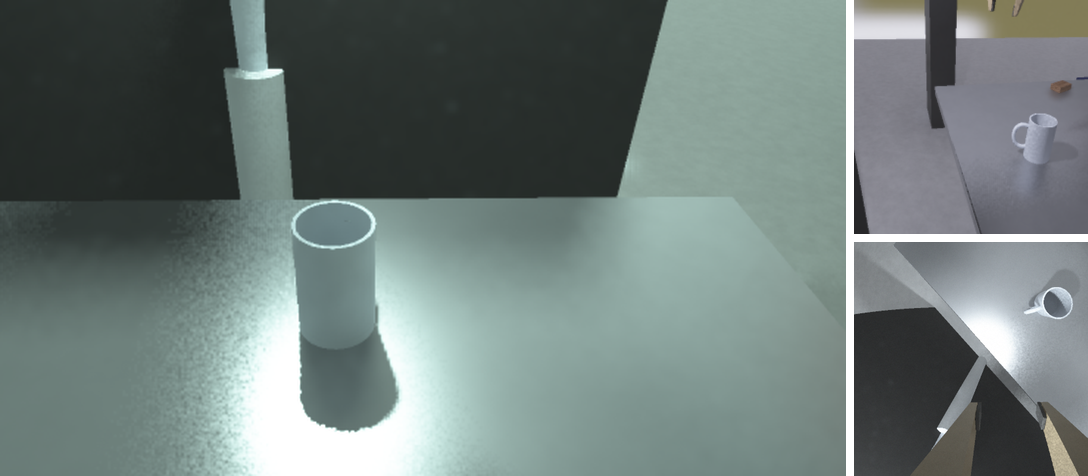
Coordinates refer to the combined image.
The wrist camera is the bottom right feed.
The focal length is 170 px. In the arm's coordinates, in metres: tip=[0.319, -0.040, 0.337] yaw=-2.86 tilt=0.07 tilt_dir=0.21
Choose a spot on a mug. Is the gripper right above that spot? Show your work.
Mug: at (1053, 303)
Spot straight below the gripper: (1008, 334)
Gap right in the image ~ 0.116 m
Gap up in the image ~ 0.086 m
Image right, in the arm's axes = (cos(yaw), sin(yaw)) = (cos(-2.86), sin(-2.86)) = (-0.961, -0.278)
Image up, in the arm's axes = (-sin(yaw), cos(yaw)) = (0.278, -0.961)
Move = gap right * image right + gap up * image up = 0.116 * (-0.961, -0.278) + 0.086 * (0.278, -0.961) = (-0.088, -0.115) m
Goal = tip + move = (0.319, -0.040) + (-0.088, -0.115) = (0.231, -0.155) m
Length of the move = sqrt((-0.088)**2 + (-0.115)**2) = 0.145 m
Lined up (within 0.02 m)? 0.145 >= 0.02, so no
